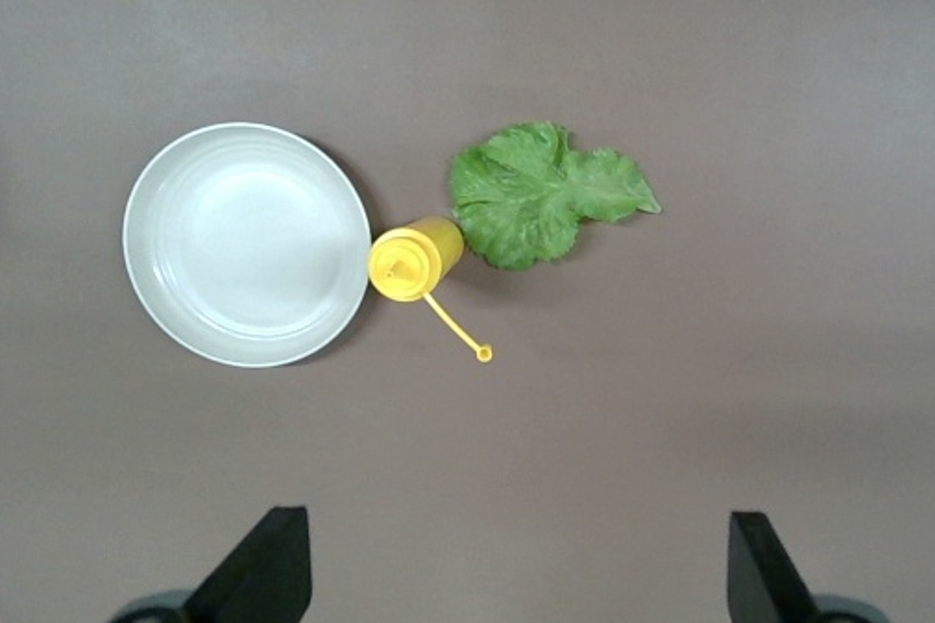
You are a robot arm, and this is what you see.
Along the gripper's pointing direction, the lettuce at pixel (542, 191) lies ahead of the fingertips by 17.0 inches.
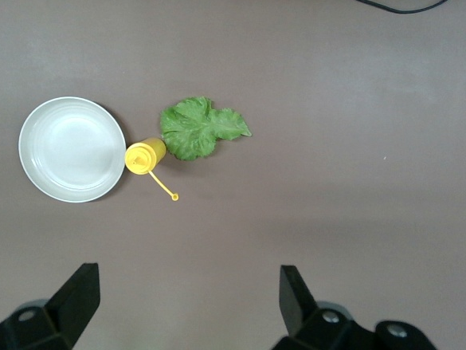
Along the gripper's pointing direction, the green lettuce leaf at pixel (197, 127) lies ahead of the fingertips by 16.9 inches.
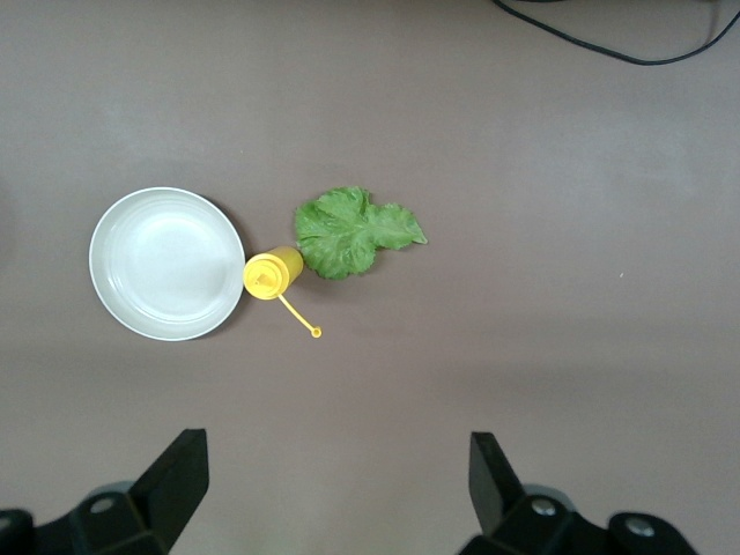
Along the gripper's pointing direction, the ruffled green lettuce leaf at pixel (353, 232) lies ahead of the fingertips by 16.9 inches.
